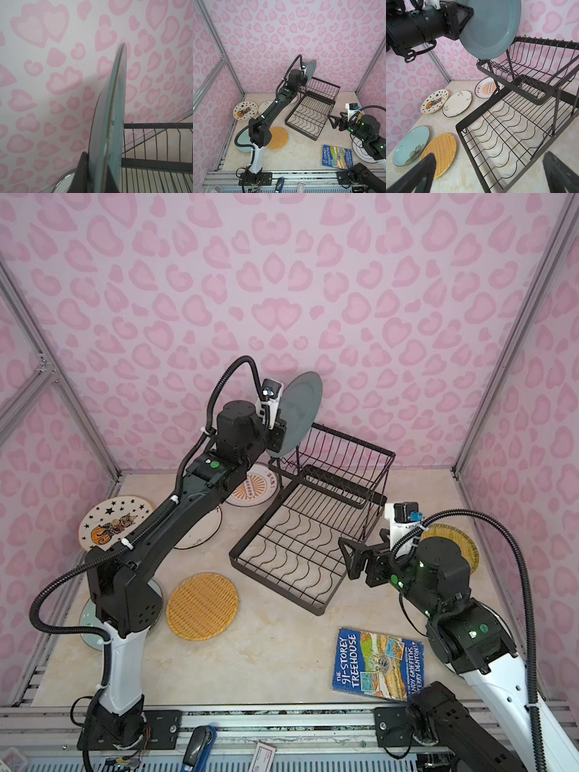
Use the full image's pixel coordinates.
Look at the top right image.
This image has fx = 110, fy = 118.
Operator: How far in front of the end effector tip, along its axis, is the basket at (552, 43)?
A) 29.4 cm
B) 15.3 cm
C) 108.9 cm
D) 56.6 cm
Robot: A) 29.4 cm
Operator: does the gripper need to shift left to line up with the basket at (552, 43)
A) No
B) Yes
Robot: A) No
